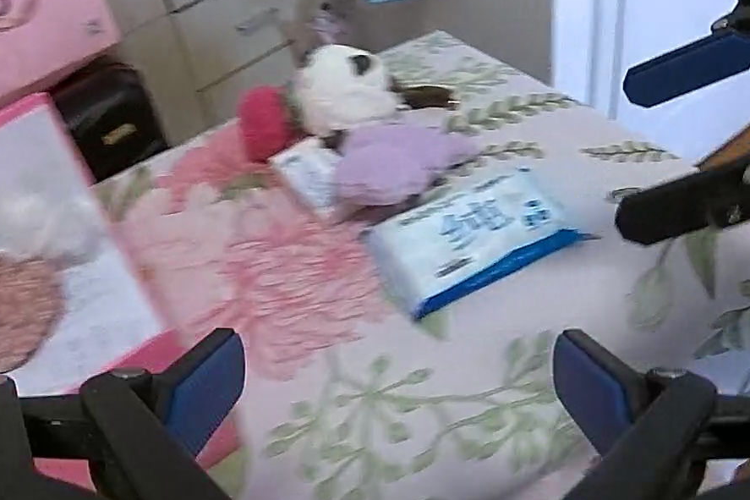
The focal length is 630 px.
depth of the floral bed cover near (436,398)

approx. 32.8cm

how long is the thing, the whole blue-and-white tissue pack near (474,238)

approx. 11.8cm

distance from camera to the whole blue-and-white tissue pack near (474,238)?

approx. 38.7cm

